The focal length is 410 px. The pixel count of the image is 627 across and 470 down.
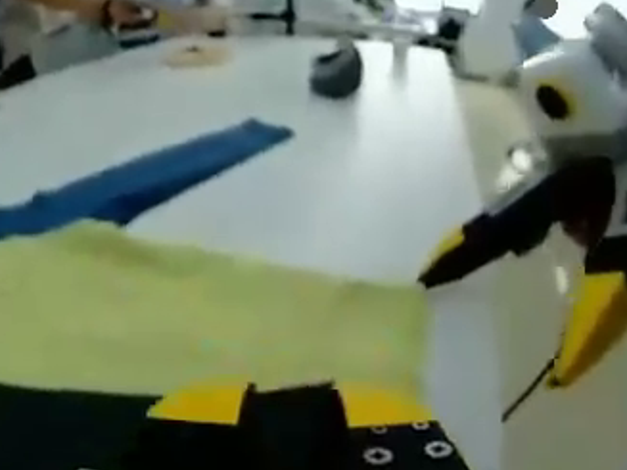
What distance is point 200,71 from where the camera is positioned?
92.7 centimetres

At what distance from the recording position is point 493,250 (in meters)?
0.25

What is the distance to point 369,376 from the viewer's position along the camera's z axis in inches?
8.30

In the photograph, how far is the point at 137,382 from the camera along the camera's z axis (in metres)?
0.20

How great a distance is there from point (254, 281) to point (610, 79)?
0.828ft

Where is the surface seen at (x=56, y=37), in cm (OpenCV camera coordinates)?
(-88.1, -67.0, 107.9)

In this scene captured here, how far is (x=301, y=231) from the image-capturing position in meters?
0.34

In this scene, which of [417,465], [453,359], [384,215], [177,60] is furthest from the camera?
[177,60]

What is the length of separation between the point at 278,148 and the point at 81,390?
1.217ft

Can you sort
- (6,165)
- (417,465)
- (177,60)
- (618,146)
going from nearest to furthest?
(417,465) → (618,146) → (6,165) → (177,60)

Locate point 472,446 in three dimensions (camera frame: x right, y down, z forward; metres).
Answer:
(0.080, 0.106, 0.174)

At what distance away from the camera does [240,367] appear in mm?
213

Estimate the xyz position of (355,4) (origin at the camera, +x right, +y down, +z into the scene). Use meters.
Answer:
(0.419, -2.111, 3.333)

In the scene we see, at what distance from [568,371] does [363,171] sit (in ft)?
1.12

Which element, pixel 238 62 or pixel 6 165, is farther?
pixel 238 62

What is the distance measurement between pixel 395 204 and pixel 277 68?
751mm

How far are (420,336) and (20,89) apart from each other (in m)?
1.18

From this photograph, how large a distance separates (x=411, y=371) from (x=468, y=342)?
0.05m

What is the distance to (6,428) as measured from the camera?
15.0 centimetres

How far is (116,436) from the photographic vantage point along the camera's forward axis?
0.541ft

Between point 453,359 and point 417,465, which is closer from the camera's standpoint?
point 417,465

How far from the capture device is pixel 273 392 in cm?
20.0

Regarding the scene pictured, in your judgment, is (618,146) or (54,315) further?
(54,315)
